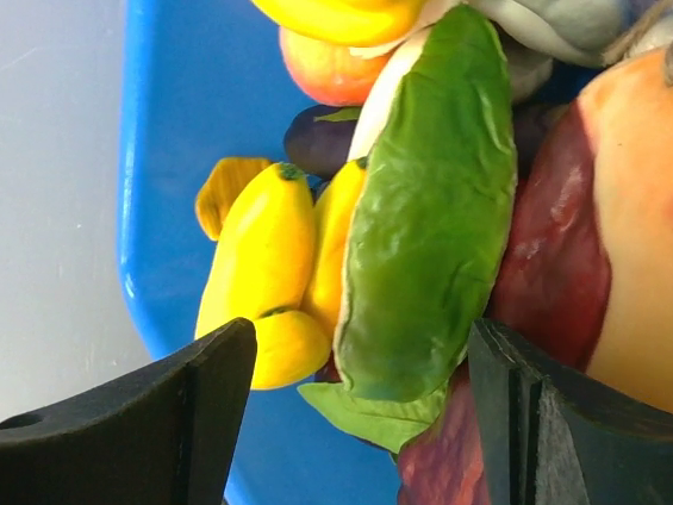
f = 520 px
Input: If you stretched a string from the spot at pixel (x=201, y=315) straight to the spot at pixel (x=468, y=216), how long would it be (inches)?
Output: roughly 4.6 in
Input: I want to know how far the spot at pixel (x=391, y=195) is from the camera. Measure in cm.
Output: Maybe 13.7 cm.
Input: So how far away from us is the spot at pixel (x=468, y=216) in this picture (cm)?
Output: Its depth is about 13.7 cm.
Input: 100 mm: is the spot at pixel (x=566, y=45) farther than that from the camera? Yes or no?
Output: Yes
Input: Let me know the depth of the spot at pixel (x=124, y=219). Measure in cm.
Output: 30.6 cm.
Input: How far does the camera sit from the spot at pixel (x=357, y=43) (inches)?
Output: Its depth is about 7.1 in.
